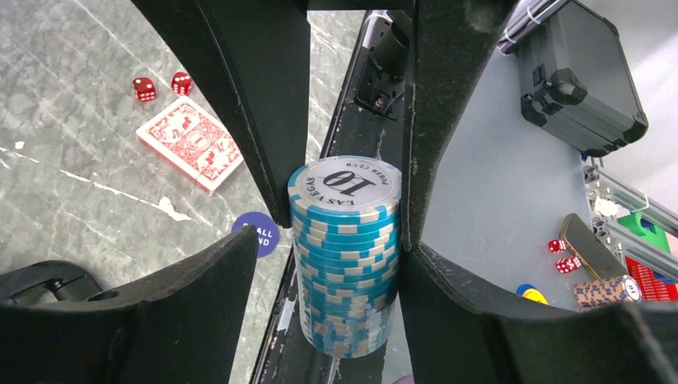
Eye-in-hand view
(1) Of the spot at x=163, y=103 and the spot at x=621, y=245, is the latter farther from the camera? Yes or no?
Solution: Yes
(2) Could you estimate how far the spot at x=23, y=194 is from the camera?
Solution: 282 mm
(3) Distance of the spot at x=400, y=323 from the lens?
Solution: 377 mm
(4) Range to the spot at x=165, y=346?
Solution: 72 mm
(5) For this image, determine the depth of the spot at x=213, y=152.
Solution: 347 mm
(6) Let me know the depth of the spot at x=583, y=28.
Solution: 694 mm
